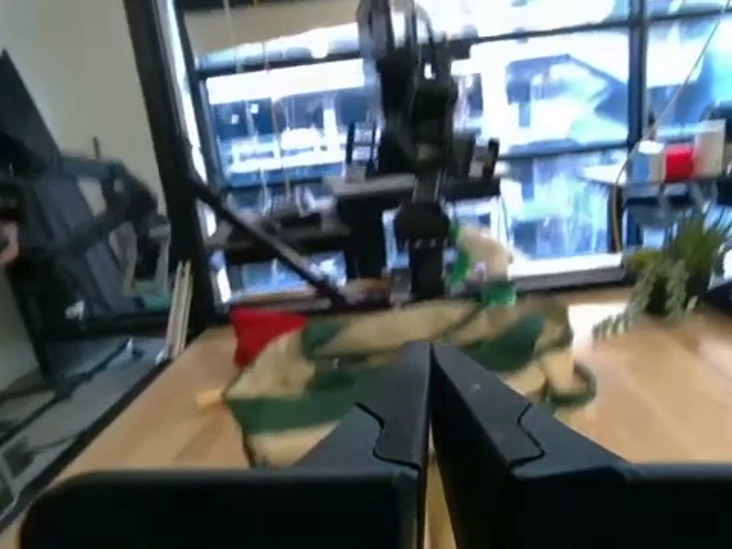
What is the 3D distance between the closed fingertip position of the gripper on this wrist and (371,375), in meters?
0.170

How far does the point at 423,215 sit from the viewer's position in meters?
0.728

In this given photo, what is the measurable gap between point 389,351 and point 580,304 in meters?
0.480

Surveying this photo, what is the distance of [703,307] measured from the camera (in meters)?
0.635

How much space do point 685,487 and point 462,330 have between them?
29.9cm

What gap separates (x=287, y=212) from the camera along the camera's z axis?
4.210ft

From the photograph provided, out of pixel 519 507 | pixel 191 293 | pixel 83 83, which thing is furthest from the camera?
pixel 83 83

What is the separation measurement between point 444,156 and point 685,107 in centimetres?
390.9

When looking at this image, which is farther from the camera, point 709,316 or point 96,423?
point 709,316

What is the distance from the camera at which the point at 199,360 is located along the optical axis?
0.653m

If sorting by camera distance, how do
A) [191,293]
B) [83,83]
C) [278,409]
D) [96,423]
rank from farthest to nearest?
[83,83] → [191,293] → [96,423] → [278,409]

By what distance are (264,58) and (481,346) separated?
371.9 centimetres

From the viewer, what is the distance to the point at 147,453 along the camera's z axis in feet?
1.499

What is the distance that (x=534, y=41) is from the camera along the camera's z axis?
3.420 m

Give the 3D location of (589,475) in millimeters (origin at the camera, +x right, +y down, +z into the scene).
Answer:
(18, 16, 39)

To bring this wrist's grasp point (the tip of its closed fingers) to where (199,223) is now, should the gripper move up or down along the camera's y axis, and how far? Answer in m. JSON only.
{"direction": "up", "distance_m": 0.096}

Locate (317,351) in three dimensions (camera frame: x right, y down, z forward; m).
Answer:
(-0.030, 0.049, 0.316)

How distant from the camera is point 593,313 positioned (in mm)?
660

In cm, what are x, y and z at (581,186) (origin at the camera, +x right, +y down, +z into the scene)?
(155.2, -62.9, 346.3)

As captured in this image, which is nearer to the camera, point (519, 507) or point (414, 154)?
point (519, 507)

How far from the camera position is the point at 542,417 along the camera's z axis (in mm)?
69

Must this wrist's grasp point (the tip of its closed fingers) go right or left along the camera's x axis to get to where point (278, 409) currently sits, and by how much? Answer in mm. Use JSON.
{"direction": "left", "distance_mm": 60}

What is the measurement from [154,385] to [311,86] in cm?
333.7

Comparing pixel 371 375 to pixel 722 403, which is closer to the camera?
pixel 371 375

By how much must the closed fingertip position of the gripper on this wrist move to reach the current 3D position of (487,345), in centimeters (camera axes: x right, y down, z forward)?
(4.9, 2.0, 15.3)

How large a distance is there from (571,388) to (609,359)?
0.290 meters

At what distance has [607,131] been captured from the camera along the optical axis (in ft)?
11.564
